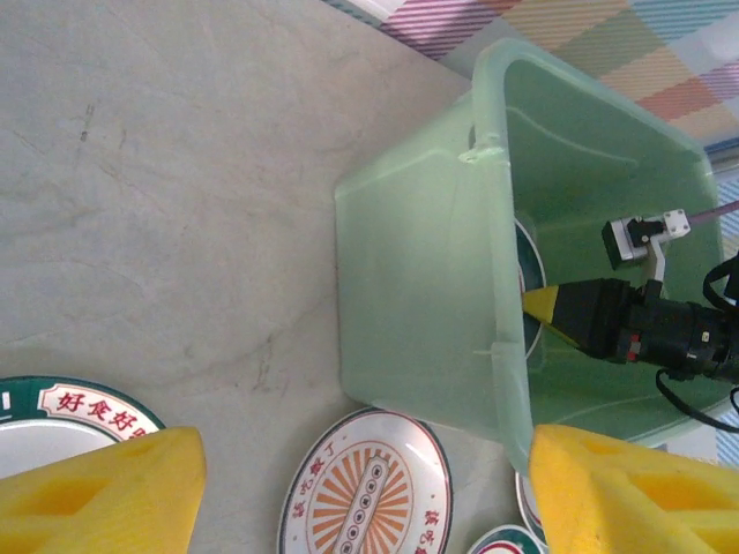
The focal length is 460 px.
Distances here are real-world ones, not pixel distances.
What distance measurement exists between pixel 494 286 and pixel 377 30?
0.342 meters

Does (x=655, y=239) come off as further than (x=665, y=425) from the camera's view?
Yes

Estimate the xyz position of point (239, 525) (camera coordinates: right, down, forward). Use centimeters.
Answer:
(-8.8, 17.7, 32.2)

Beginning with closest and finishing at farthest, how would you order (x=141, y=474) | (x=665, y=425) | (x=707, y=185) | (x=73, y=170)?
(x=141, y=474) → (x=73, y=170) → (x=665, y=425) → (x=707, y=185)

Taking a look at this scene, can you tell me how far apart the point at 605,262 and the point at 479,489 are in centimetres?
29.4

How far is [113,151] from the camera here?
300 millimetres

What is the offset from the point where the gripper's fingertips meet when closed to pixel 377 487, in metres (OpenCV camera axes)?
(0.011, 0.146, 0.298)

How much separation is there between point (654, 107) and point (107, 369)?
27.83 inches

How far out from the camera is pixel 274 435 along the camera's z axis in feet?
1.131

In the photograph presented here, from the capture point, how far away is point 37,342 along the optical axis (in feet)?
0.865

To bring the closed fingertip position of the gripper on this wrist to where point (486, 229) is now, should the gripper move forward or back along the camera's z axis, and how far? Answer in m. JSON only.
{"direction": "forward", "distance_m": 0.160}

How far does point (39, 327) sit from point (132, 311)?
0.051 meters

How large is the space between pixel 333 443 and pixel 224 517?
0.094 m

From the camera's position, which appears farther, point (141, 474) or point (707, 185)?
point (707, 185)

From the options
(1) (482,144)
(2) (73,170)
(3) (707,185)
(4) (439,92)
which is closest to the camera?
(1) (482,144)

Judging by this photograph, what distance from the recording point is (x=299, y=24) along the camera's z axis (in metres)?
0.403

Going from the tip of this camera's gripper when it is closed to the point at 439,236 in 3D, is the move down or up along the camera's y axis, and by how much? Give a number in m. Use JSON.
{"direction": "up", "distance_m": 0.062}

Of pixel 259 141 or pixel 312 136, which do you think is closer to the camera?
pixel 259 141

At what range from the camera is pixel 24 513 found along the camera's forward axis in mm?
64

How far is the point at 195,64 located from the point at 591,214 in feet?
1.418

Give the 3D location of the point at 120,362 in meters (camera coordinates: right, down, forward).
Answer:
(-0.155, 0.054, 0.289)

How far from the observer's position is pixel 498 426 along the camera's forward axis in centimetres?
23.0

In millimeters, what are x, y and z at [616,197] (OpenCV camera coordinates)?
(268, -85, 477)

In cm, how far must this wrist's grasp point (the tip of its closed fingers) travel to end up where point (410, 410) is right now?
23.0

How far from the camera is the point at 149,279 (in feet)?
0.999

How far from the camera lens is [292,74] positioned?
0.393 meters

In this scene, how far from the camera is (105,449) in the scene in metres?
0.079
